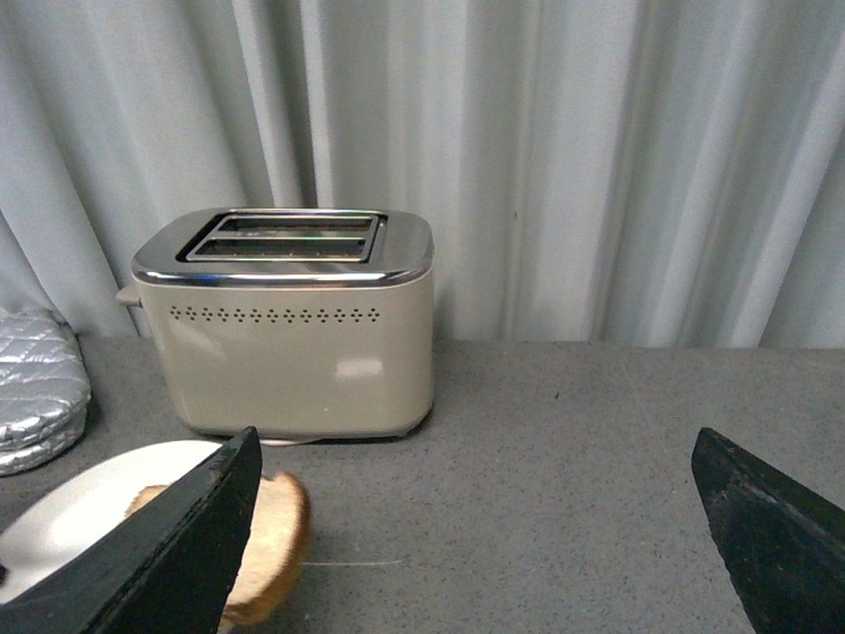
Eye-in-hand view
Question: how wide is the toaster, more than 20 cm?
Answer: Yes.

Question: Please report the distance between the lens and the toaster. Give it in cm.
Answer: 41.9 cm.

